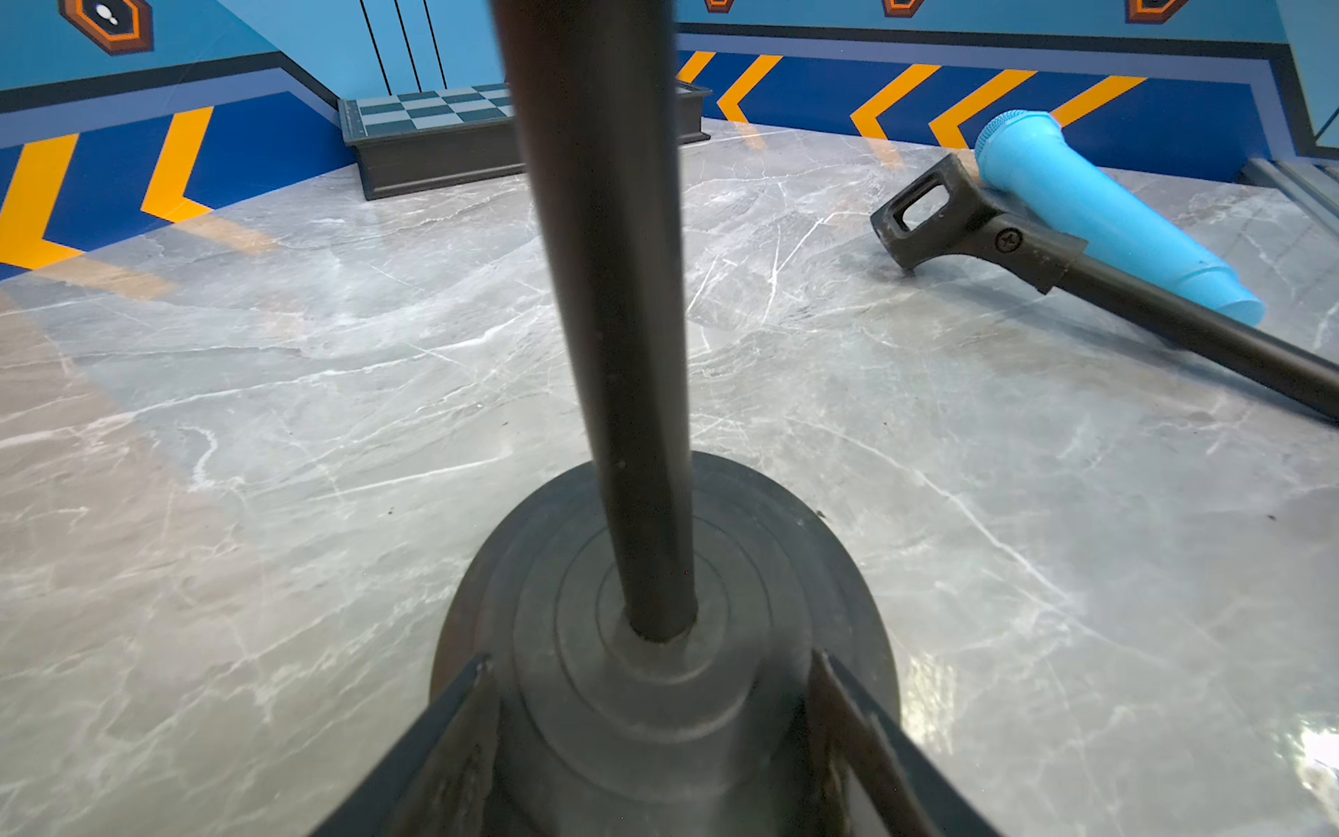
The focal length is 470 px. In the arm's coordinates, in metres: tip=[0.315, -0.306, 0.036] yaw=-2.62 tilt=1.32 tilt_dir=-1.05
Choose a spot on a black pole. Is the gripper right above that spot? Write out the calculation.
Black pole: pixel (588, 54)
Spot straight below the gripper: (656, 685)
Error right in the picture ≈ -0.005 m
Error up in the picture ≈ 0.012 m
Picture right, in the arm's axes = (cos(yaw), sin(yaw)) = (cos(-2.62), sin(-2.62)) = (-0.867, -0.498)
Picture up, in the arm's axes = (-sin(yaw), cos(yaw)) = (0.498, -0.867)
Move = error right × picture right + error up × picture up = -0.005 × (-0.867, -0.498) + 0.012 × (0.498, -0.867) = (0.010, -0.008) m
Target = tip + move = (0.315, -0.306) + (0.010, -0.008) = (0.325, -0.314) m
Length of the move = √(0.010² + (-0.008)²) = 0.013 m
Lined up (within 0.02 m)? 0.013 < 0.02, so yes
